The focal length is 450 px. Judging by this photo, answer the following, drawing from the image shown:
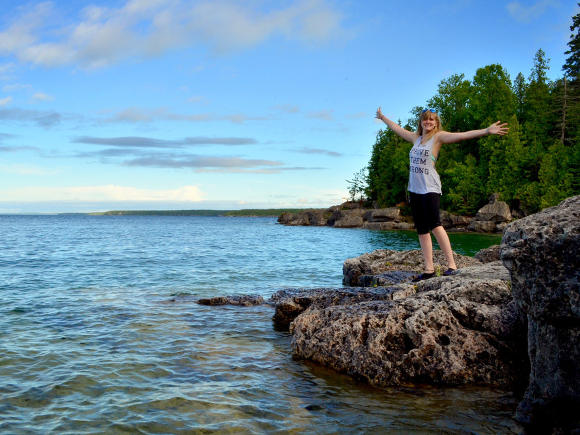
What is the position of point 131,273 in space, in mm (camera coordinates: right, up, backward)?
(-6189, -2166, -17145)

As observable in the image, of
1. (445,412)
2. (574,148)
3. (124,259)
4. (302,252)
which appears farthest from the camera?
(574,148)

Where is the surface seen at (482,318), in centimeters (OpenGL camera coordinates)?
(246, -130, -580)

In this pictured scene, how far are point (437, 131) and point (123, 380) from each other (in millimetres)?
6222

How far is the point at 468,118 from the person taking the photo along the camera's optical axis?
201 ft

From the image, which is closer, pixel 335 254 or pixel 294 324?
pixel 294 324

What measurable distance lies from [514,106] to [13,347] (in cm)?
6354

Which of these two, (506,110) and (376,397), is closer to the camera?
(376,397)

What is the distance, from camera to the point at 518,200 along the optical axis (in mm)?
53514

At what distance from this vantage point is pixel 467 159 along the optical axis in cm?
6091

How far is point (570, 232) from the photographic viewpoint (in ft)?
13.0

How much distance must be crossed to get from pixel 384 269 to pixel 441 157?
191 feet

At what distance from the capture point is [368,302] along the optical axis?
690cm

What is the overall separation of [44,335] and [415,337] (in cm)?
644

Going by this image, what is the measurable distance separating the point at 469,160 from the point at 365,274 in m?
52.7

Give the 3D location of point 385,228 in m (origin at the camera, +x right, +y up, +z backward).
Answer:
(12.51, -1.40, -59.15)

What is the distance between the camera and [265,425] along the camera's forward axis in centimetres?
454

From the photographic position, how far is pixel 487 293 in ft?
20.3

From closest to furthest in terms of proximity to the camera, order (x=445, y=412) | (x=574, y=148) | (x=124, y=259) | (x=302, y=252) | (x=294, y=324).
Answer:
(x=445, y=412) → (x=294, y=324) → (x=124, y=259) → (x=302, y=252) → (x=574, y=148)

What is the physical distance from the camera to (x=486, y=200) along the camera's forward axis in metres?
56.8

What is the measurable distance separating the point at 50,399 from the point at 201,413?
75.6 inches

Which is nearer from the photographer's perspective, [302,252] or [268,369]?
[268,369]

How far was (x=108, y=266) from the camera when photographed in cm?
1907
